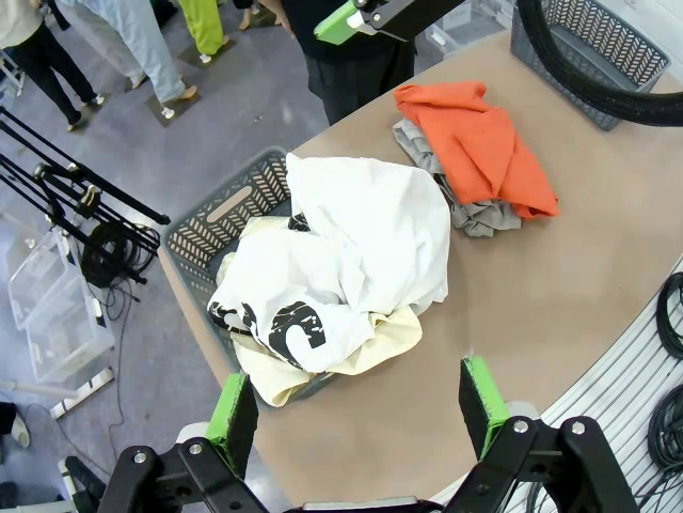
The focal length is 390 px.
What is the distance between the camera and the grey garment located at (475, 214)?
0.56 metres.

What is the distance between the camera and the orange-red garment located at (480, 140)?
0.53 metres.

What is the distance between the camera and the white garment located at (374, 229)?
0.43 metres.

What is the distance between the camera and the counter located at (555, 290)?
0.52 metres.

